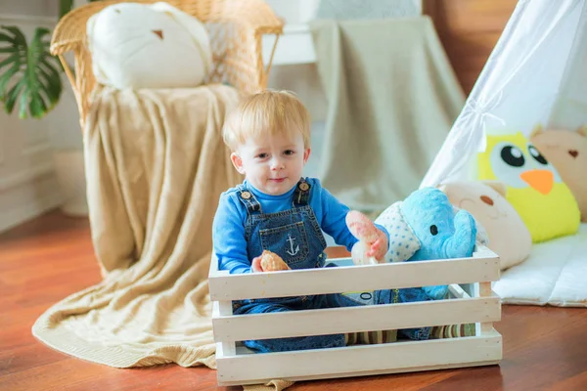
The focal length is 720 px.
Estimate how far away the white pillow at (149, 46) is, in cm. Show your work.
Endpoints: (88, 45), (210, 45)
True size ≈ 37.0 cm
Size in pixels = 210 − 88 = 122 px
Depth = focal length × true size / size in pixels = 720 × 37.0 / 122 = 218.4 cm
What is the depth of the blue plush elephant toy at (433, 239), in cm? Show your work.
Endpoints: (426, 187), (440, 299)
True size ≈ 23.4 cm
Size in pixels = √((440 − 426)² + (299 − 187)²) = 113 px
Depth = focal length × true size / size in pixels = 720 × 23.4 / 113 = 149.1 cm
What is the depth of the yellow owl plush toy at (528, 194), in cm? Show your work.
Endpoints: (486, 136), (571, 234)
True size ≈ 35.0 cm
Size in pixels = √((571 − 486)² + (234 − 136)²) = 130 px
Depth = focal length × true size / size in pixels = 720 × 35.0 / 130 = 193.8 cm
